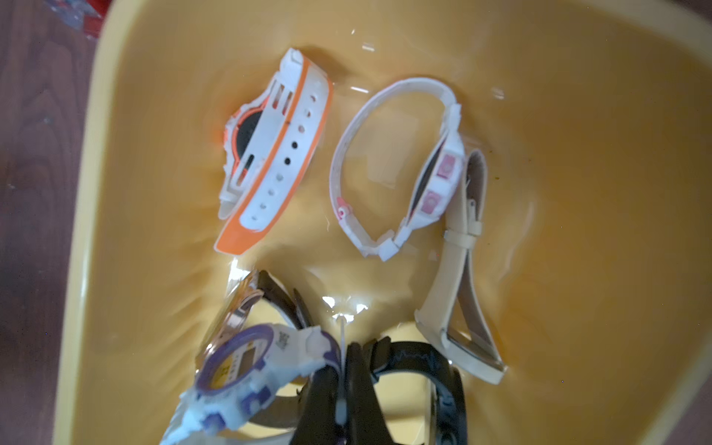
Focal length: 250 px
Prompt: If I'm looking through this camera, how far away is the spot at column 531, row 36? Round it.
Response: 6 cm

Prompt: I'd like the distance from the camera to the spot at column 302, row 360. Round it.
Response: 8 cm

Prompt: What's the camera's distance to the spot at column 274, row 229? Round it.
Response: 12 cm

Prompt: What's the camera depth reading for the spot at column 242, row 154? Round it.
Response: 10 cm

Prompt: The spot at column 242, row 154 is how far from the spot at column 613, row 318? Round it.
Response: 14 cm

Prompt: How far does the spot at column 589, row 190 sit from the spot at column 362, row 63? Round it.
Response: 9 cm

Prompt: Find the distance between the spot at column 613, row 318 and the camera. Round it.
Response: 8 cm

